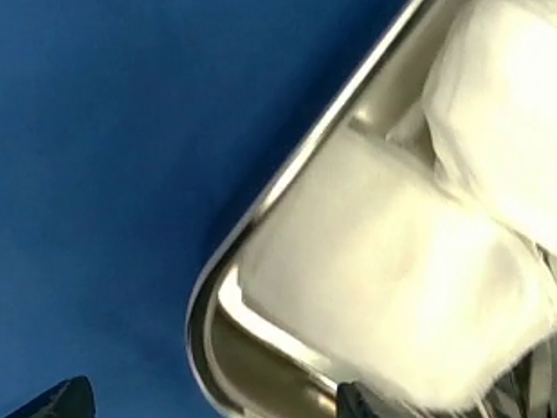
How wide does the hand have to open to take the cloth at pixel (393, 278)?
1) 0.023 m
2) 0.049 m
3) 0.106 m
2
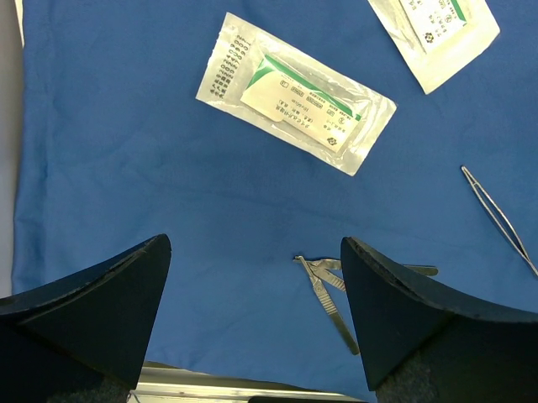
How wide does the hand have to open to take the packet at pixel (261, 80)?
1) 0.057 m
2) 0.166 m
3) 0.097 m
1
